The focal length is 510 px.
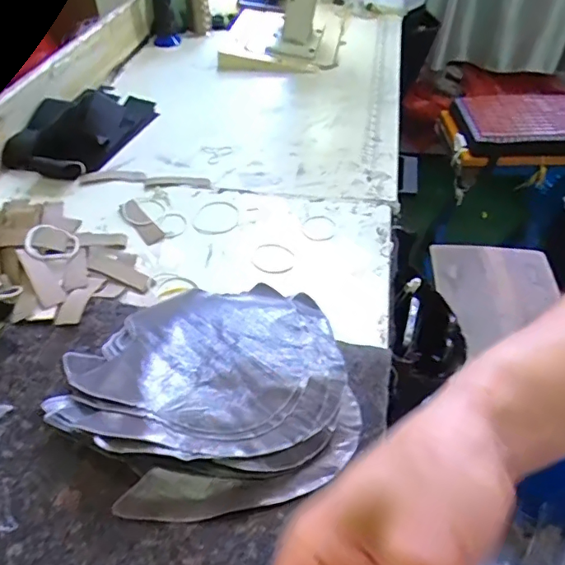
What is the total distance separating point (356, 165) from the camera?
73.7 cm

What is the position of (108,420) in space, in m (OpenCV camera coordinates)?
(-0.126, 0.100, 0.369)

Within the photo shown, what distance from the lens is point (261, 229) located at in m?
0.61

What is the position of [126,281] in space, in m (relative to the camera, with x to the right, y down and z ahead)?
(-0.166, -0.001, 0.538)

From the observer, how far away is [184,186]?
67.5 centimetres

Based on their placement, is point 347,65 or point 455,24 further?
point 455,24

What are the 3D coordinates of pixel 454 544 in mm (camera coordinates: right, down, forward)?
(56, 85, 168)

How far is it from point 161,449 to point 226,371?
0.256ft

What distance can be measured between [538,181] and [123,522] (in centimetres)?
129.4

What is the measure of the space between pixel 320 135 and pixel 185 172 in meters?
0.23

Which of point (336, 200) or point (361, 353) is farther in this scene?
point (336, 200)

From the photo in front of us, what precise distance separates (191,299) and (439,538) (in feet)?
1.12

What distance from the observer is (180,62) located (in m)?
1.04

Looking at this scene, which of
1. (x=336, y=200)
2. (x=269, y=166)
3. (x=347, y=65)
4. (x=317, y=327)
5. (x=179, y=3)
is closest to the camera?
(x=317, y=327)

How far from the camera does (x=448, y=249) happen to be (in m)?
1.03

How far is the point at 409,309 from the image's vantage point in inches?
24.35

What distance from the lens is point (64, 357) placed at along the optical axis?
445mm

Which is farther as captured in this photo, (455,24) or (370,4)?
(455,24)

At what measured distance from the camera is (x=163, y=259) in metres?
0.57

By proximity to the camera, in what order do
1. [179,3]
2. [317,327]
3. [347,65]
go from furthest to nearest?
[179,3]
[347,65]
[317,327]

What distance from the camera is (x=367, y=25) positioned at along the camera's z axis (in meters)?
1.18

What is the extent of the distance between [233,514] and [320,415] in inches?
3.63

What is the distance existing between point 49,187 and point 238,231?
0.913 ft
